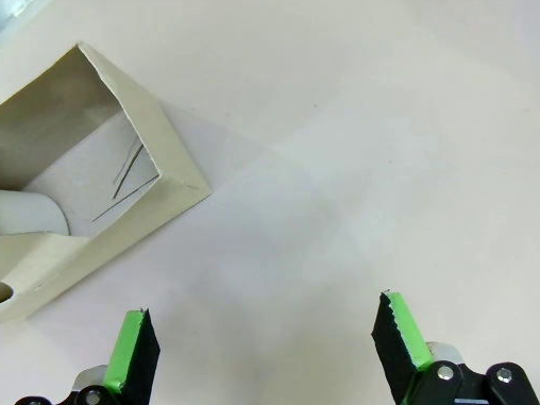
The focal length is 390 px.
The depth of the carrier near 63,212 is 10 inches.
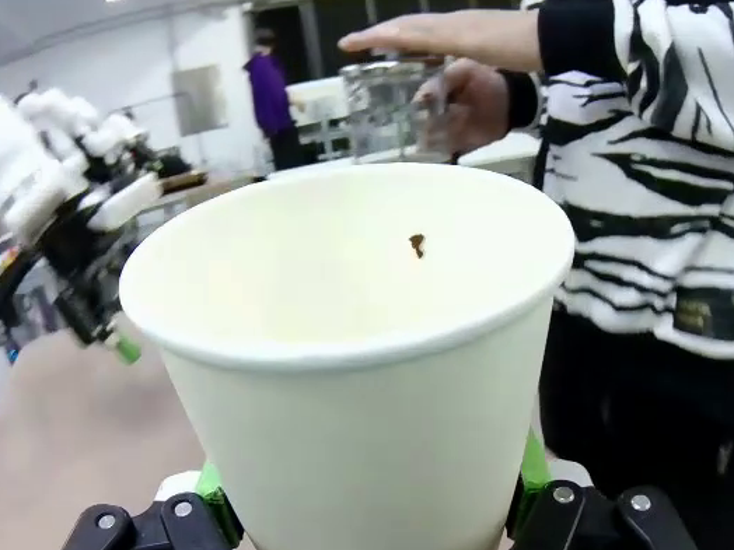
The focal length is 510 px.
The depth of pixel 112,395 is 23 inches.
